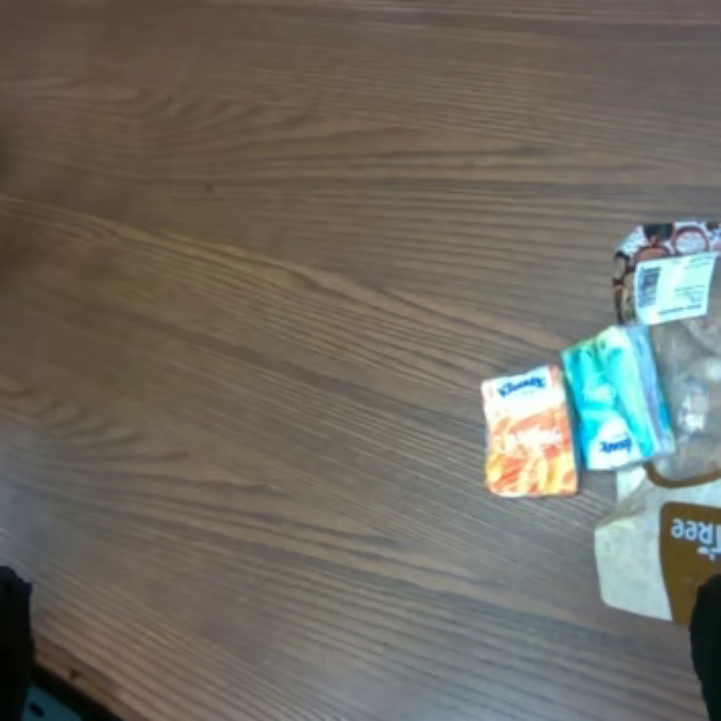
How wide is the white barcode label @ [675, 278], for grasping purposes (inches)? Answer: 1.7 in
